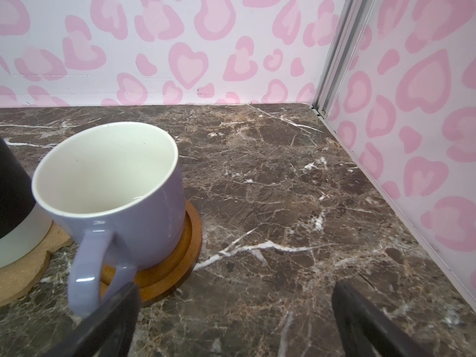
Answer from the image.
Say whether the light blue mug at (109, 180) is less than 29 cm from the pincer tips. True or false?
true
